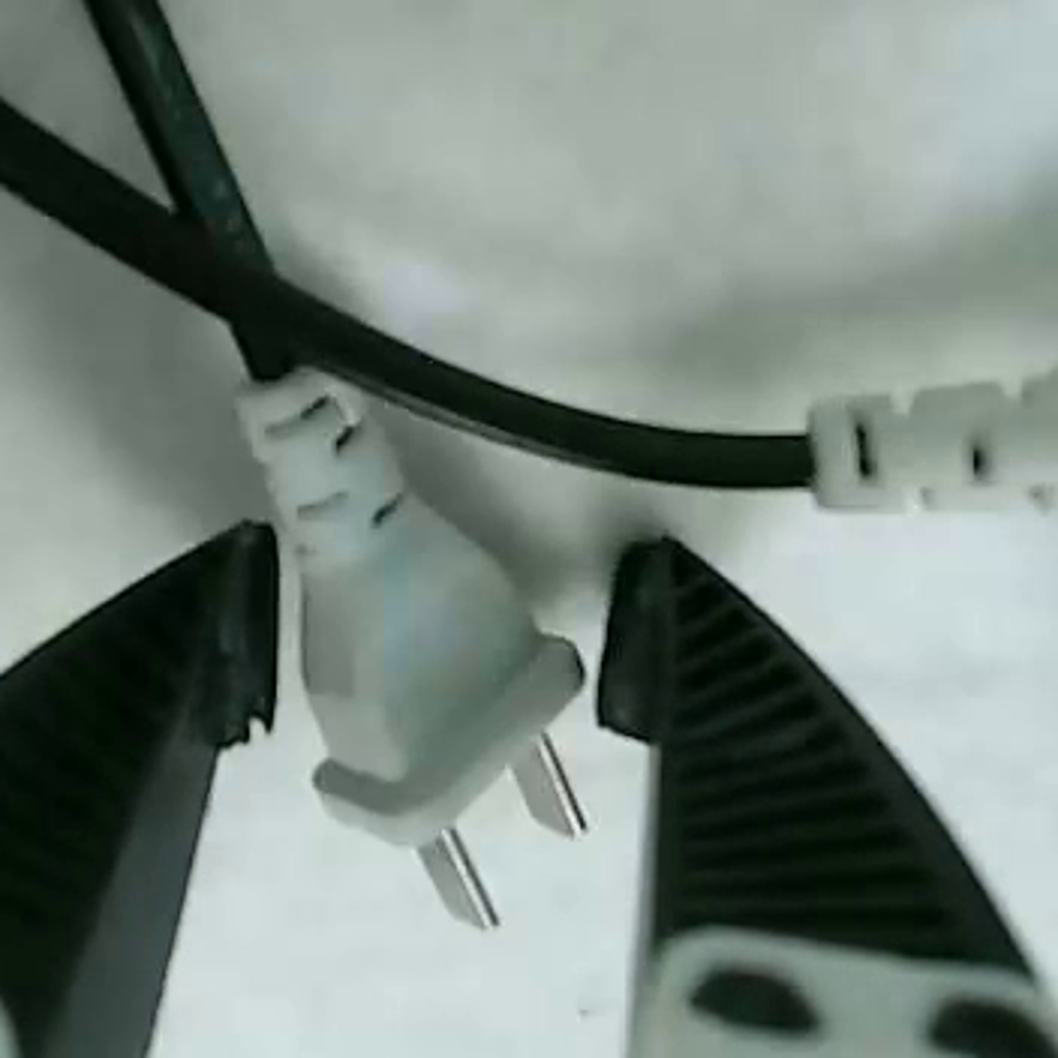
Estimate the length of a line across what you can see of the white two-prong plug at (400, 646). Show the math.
True size ~ 2.0 cm
Edge pixels: (302, 667), (532, 620)
Apparent size = sqrt((532 - 302)**2 + (667 - 620)**2) = 235 px
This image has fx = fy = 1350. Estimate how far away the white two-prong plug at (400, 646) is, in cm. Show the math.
Distance = focal length * true size / apparent size = 1350 * 2.0 / 235 = 11.5 cm
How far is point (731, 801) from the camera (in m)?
0.093
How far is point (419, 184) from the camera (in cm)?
9.8
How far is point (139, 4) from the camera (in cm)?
9.1
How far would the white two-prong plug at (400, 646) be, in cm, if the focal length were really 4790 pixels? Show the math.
Distance = focal length * true size / apparent size = 4790 * 2.0 / 235 = 40.8 cm
